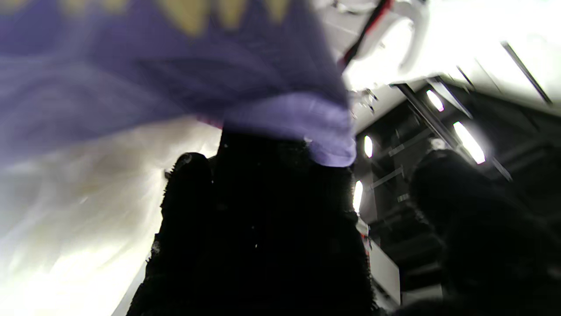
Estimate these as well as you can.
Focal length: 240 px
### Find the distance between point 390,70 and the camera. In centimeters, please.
Roughly 28.2 centimeters

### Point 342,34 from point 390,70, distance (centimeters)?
Roughly 7.6 centimeters

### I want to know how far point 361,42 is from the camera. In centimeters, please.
Roughly 23.2 centimeters

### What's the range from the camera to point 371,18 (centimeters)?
Roughly 22.9 centimeters

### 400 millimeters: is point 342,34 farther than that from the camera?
No

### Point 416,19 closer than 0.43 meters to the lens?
Yes

